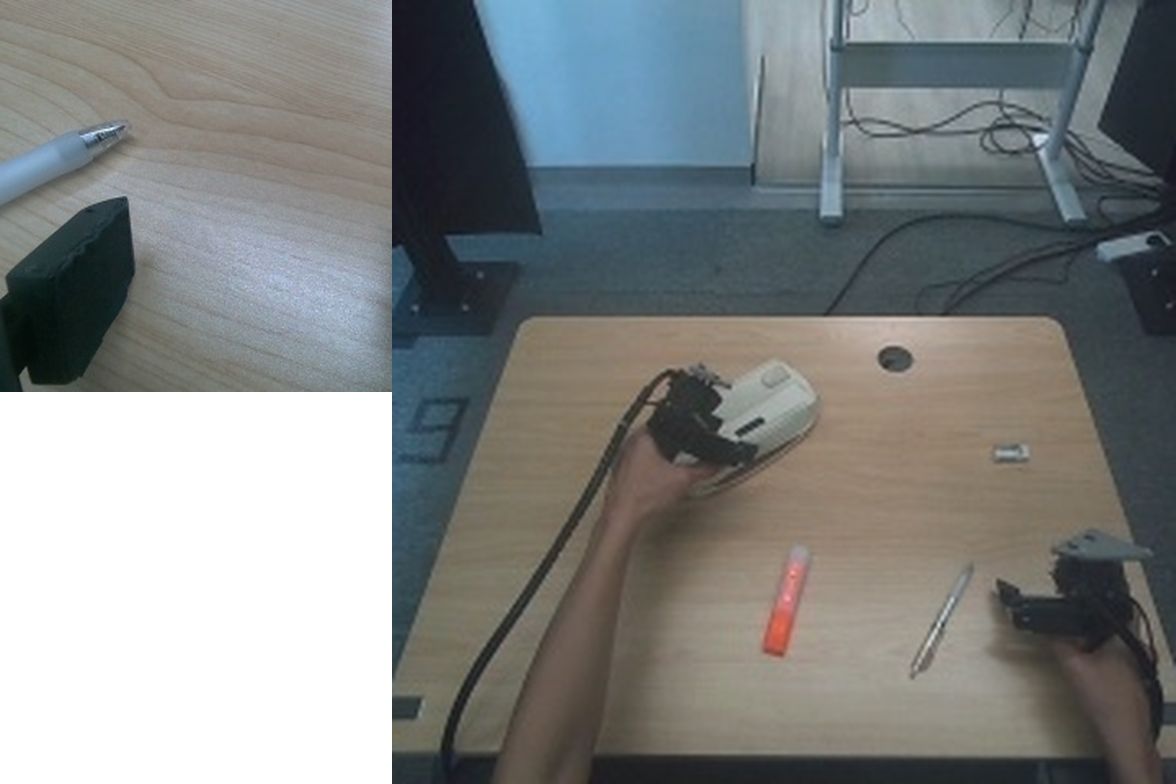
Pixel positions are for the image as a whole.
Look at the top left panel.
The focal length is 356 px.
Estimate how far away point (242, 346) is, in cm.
9.3
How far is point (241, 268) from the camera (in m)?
0.103
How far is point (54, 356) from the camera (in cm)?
6.0
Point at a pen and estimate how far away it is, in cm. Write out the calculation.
Location: (15, 183)
Opposite edges: (3, 161), (18, 196)
Size in pixels = √((18 − 3)² + (196 − 161)²) = 38 px
True size ≈ 1.2 cm
Depth = focal length × true size ÷ size in pixels = 356 × 1.2 ÷ 38 = 11.2 cm
